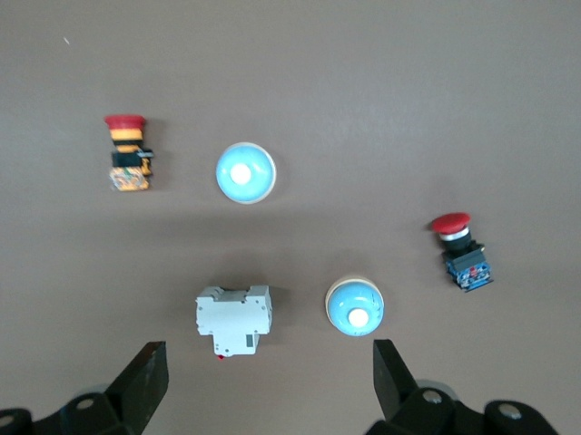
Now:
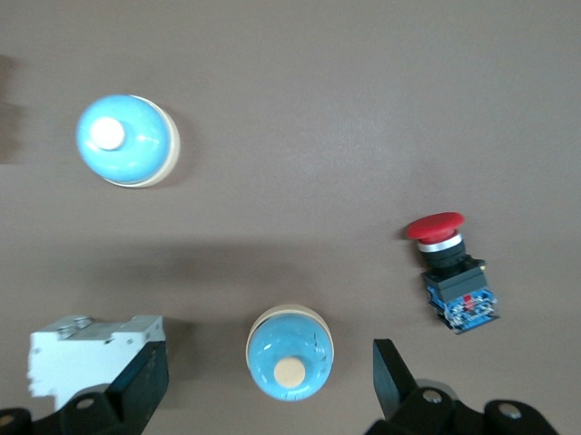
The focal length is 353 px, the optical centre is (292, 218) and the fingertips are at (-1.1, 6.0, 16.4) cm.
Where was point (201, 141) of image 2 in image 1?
[291, 169]
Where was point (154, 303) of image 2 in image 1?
[263, 276]
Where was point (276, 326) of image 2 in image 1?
[346, 290]
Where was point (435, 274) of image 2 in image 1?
[451, 253]
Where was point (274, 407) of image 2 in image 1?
[348, 340]
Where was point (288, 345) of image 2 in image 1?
[354, 301]
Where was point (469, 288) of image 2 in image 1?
[474, 262]
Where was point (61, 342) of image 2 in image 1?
[214, 302]
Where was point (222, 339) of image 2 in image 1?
[309, 299]
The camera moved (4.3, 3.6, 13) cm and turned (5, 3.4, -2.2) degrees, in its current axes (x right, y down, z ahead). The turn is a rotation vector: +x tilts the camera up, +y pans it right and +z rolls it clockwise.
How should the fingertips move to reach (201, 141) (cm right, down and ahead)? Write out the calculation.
Match in image 1: (291, 169)
Lens distortion: small
Corrected for the turn = (291, 169) rotated by (-5, -3.4, 2.2) degrees = (271, 200)
Disparity in x = 271 − 201 = 70 px
Pixels from centre = 271 − 292 = -21 px
Depth = (focal length × move right − pixels from centre × move ahead) / disparity = (353 × 4.3 − (-21) × 13) / 70 = (1517.9 − (-273)) / 70 = 1790.9 / 70 = 25.6 cm
Right of the camera = (x − centre x) × depth / focal length = (201 − 292) × 25.6 / 353 = -6.6 cm
Down from the camera = (y − centre y) × depth / focal length = (141 − 218) × 25.6 / 353 = -5.6 cm
Offset = (right, down, depth) − fingertips = (-6.6, -5.6, 25.6) − (-1.1, 6.0, 16.4) = (-5.5, -11.6, 9.2) cm
Between the fingers? no
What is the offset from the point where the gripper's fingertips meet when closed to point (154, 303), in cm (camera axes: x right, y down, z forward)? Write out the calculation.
Match in image 1: (263, 276)
Lens distortion: small
Corrected for the turn = (263, 276) rotated by (-5, -3.4, 2.2) degrees = (238, 307)
Disparity in x = 238 − 154 = 84 px
Pixels from centre = 238 − 292 = -54 px
Depth = (focal length × move right − pixels from centre × move ahead) / disparity = (353 × 4.3 − (-54) × 13) / 84 = (1517.9 − (-702)) / 84 = 2219.9 / 84 = 26.4 cm
Right of the camera = (x − centre x) × depth / focal length = (154 − 292) × 26.4 / 353 = -10.3 cm
Down from the camera = (y − centre y) × depth / focal length = (303 − 218) × 26.4 / 353 = 6.4 cm
Offset = (right, down, depth) − fingertips = (-10.3, 6.4, 26.4) − (-1.1, 6.0, 16.4) = (-9.2, 0.4, 10.0) cm
Between the fingers? no
